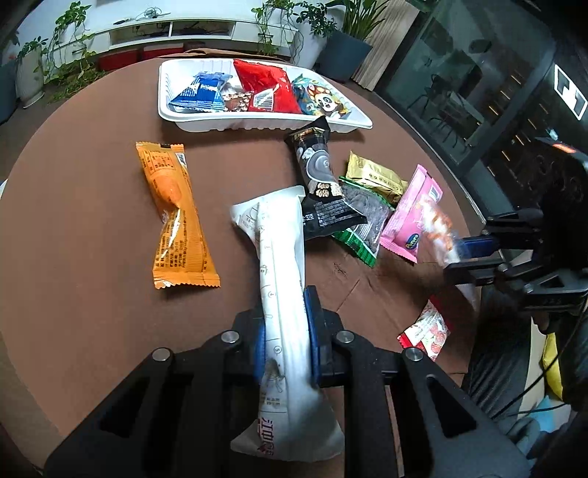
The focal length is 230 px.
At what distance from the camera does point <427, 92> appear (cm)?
It's 182.5 cm away.
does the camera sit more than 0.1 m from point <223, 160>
yep
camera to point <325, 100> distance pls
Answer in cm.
Roughly 29.9 cm from the viewpoint.
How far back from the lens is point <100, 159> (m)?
The depth is 0.172 m.
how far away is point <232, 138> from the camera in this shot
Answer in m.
Around 0.242 m.
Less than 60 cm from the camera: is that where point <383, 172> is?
yep
